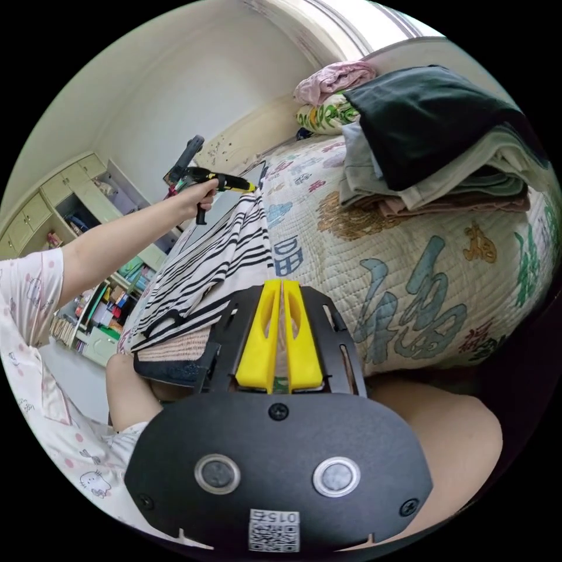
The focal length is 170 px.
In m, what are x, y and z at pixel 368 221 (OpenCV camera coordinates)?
(0.155, -0.106, 0.260)

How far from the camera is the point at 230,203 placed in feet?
2.681

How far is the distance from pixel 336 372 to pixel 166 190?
385.2 cm

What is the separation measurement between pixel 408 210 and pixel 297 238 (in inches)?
8.63

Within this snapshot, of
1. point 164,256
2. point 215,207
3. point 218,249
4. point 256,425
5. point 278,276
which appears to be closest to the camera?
point 256,425

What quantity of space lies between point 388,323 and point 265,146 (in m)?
2.962

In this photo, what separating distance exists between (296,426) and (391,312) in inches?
7.93

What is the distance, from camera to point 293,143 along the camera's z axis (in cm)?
185.5

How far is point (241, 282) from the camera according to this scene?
0.329 metres

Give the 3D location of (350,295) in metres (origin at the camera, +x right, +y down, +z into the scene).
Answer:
(0.095, 0.019, 0.213)

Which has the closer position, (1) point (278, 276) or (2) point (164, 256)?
(1) point (278, 276)

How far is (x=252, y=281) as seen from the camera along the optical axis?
316 mm

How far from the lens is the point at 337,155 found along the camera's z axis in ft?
1.884

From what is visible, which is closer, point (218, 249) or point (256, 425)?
point (256, 425)

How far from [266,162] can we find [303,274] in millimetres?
1820

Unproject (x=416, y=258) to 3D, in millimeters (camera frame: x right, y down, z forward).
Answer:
(189, -33, 184)

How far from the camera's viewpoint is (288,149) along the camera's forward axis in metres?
1.555

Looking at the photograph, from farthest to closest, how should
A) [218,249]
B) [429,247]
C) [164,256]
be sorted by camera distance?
1. [164,256]
2. [218,249]
3. [429,247]

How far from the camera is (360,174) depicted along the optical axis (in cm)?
24.1

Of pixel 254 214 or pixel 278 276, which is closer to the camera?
pixel 278 276

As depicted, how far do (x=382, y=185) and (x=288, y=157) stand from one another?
1246 millimetres

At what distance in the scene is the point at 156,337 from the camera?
395 millimetres

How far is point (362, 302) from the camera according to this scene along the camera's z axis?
0.202 metres
